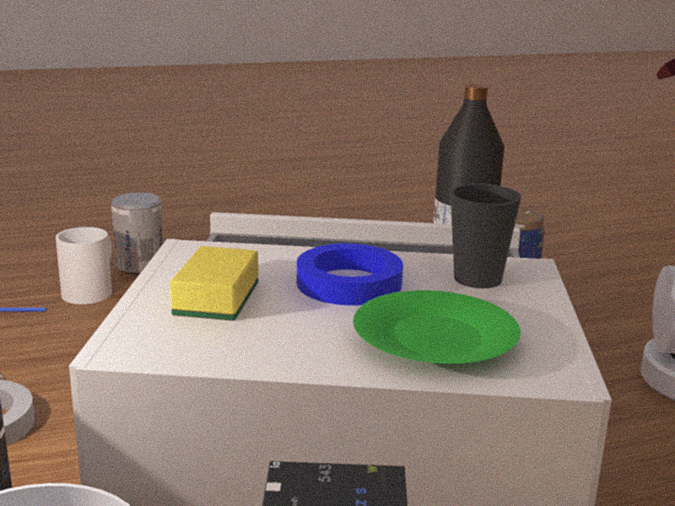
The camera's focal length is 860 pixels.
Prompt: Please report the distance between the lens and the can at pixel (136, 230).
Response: 1.284 m.

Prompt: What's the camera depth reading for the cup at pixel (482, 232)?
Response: 0.866 m.

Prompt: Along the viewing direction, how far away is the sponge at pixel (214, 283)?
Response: 0.800 m.

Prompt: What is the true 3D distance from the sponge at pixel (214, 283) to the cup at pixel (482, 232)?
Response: 0.272 m.

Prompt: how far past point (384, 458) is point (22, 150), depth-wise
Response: 1.251 m.

